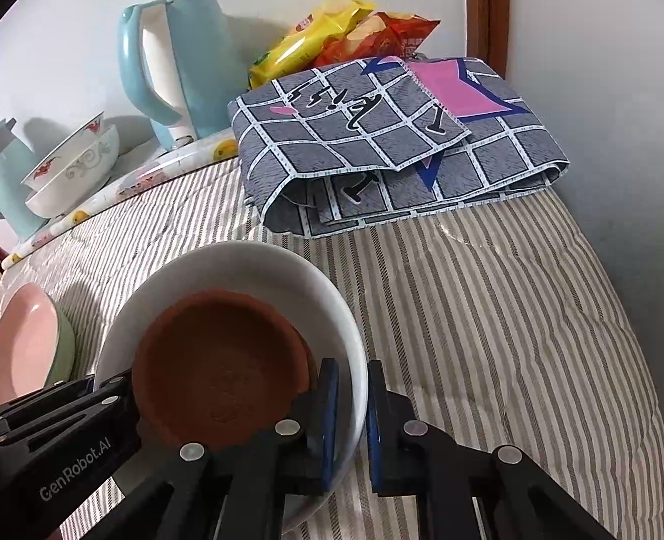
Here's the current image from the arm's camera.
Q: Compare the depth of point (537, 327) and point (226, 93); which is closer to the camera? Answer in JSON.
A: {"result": "point (537, 327)"}
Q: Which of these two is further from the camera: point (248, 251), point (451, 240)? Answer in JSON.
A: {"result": "point (451, 240)"}
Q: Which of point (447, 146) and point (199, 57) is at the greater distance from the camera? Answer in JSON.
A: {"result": "point (199, 57)"}
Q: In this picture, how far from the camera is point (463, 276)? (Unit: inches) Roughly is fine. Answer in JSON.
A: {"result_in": 7}
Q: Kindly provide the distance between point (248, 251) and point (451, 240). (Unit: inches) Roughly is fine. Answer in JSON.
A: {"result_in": 5}
